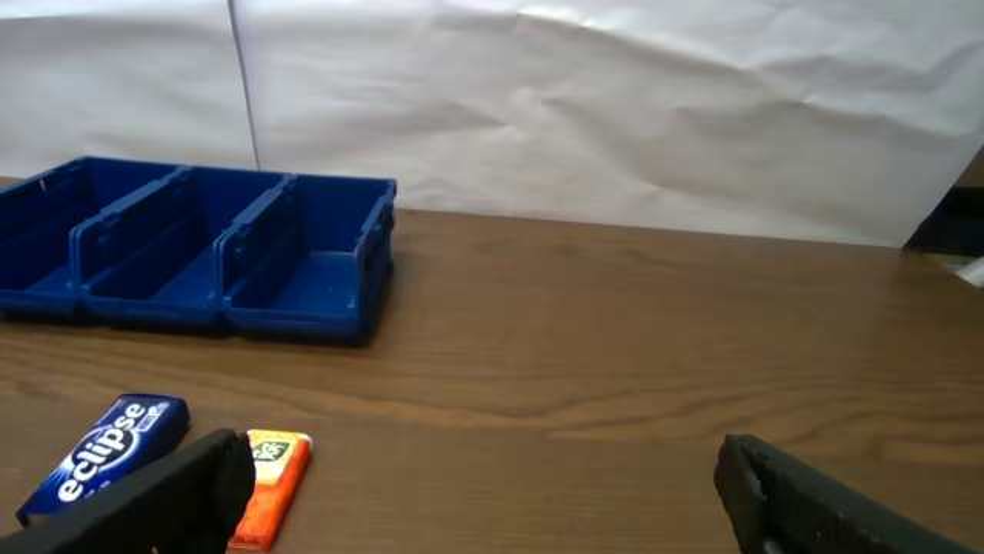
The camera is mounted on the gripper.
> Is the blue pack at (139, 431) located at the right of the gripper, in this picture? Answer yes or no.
no
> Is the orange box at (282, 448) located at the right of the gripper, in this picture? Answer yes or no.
no
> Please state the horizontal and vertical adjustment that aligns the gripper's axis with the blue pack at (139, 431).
7.5 inches left; 4.9 inches down
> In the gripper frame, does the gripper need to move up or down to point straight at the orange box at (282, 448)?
down
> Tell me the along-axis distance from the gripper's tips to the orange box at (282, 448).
approx. 4.9 inches
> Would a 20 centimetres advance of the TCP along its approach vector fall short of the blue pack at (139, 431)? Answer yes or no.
no
